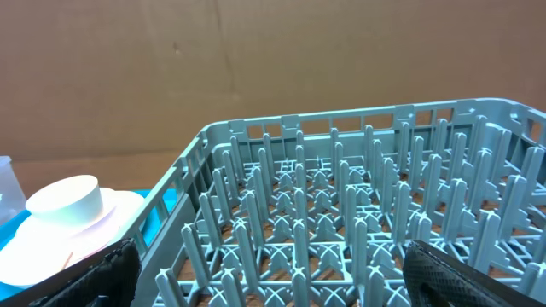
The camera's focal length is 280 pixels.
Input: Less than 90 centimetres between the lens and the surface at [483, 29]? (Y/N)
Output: Y.
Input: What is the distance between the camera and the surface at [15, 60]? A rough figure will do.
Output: ~63 centimetres.
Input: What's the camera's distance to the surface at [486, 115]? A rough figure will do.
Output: ~43 centimetres.
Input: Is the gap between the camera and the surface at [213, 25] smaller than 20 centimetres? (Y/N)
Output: N.
